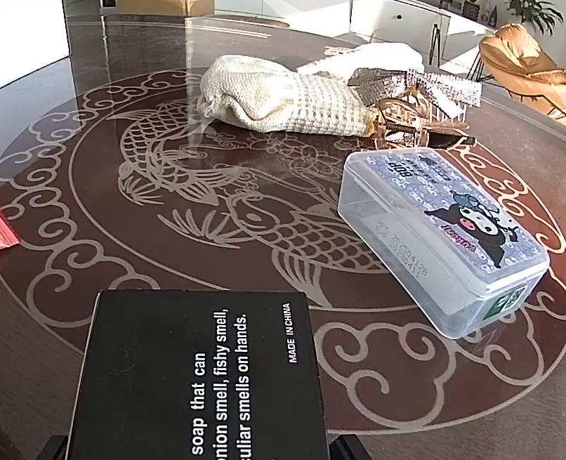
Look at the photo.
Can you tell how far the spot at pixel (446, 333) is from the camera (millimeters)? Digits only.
168
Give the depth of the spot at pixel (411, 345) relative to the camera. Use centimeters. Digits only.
16.3
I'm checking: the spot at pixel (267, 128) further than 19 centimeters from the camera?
Yes.
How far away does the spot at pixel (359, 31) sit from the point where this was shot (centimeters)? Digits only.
258.0
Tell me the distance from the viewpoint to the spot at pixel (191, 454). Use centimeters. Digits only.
8.0
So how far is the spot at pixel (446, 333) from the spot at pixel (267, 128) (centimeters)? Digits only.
16.5
